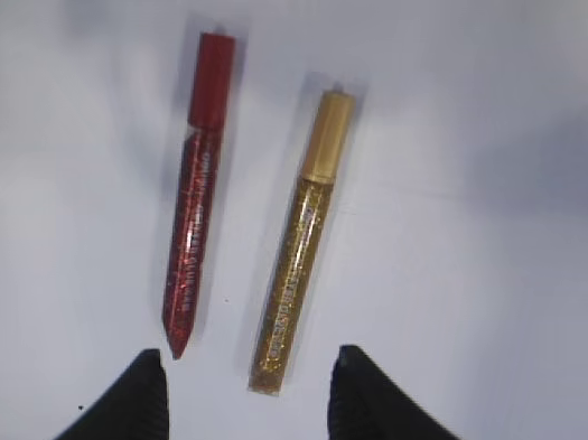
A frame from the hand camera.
distance between the gold pen at (301, 245) and the red pen at (194, 261) (cm) = 4.4
width of the red pen at (194, 261) (cm) = 1.3
the red pen at (194, 261) z distance from camera (cm) = 22.0
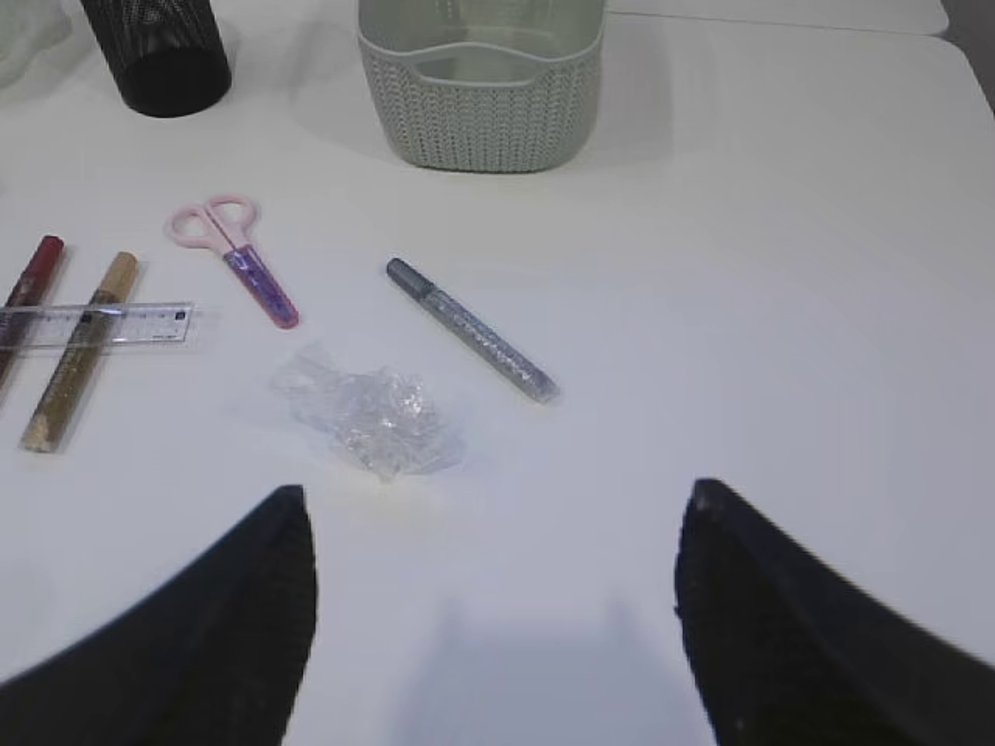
width of the plastic sheet (cm) = 5.1
the plastic sheet z distance from camera (cm) = 40.0
